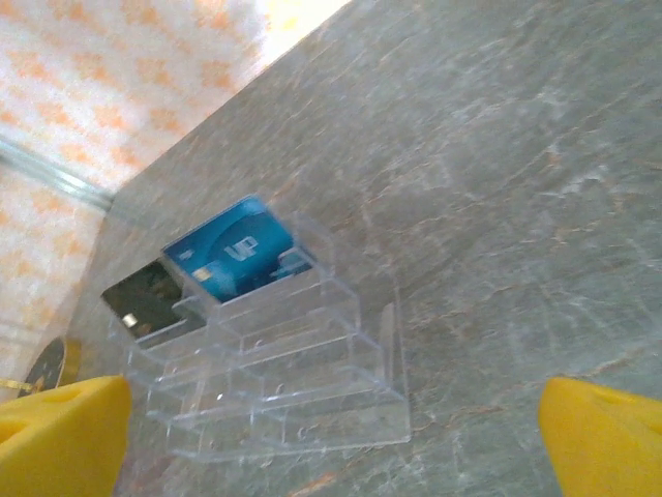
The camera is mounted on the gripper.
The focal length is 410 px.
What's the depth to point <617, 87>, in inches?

9.1 inches.

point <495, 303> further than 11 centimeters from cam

Yes.

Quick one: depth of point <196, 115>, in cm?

66.7 centimeters.

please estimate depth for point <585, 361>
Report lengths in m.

0.185 meters.

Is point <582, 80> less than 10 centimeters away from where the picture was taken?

No.

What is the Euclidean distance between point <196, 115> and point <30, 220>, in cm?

38.8 centimeters.

